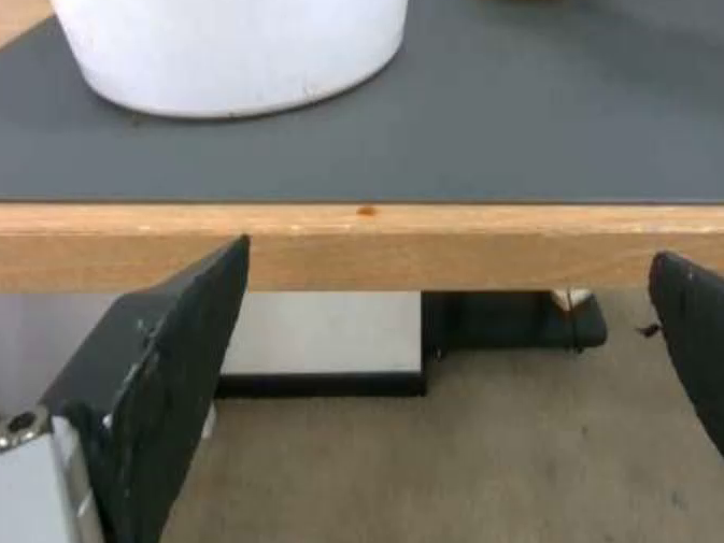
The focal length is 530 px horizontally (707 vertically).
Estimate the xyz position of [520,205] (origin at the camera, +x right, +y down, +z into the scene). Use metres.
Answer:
(0.067, -0.021, 0.219)

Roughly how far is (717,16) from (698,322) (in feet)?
1.190

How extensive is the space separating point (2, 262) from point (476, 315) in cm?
113.3

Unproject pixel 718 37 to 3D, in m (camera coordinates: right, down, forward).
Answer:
(0.245, -0.121, 0.339)

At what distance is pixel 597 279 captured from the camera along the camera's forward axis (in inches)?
8.55

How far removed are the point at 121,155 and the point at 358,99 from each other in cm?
12.0

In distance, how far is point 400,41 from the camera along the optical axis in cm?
32.7

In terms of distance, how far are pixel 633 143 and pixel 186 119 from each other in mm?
225

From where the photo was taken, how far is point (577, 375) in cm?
117.8

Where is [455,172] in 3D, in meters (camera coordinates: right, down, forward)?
(0.042, -0.034, 0.234)

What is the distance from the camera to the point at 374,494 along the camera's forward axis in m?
1.018

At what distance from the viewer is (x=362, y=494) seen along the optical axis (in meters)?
1.021

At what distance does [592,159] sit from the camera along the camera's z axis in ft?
0.779

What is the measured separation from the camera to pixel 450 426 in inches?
43.59

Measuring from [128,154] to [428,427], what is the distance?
938mm

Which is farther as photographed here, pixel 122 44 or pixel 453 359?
pixel 453 359

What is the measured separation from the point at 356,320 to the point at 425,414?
0.215 m

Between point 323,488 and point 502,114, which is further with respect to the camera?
point 323,488

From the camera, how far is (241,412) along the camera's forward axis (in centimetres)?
117.7

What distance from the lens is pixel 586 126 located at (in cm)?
25.8

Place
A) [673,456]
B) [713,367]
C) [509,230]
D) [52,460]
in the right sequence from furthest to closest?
1. [673,456]
2. [509,230]
3. [713,367]
4. [52,460]

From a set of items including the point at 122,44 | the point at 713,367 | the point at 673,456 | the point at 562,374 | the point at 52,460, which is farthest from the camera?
the point at 562,374

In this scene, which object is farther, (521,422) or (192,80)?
(521,422)
